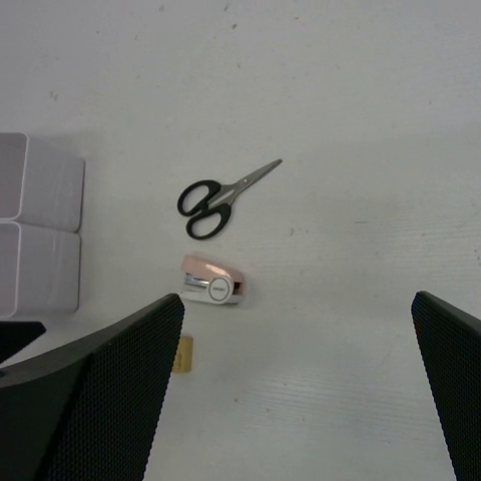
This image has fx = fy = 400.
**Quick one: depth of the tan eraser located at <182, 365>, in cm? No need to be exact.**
approx. 37 centimetres

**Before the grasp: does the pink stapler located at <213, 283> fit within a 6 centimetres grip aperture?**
yes

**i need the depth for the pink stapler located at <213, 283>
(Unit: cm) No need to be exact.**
approx. 35 centimetres

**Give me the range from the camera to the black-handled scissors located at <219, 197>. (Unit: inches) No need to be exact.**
approx. 15 inches

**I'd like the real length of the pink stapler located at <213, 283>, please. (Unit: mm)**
approx. 57 millimetres

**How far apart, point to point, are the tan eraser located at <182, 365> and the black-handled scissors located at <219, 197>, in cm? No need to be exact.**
approx. 16 centimetres

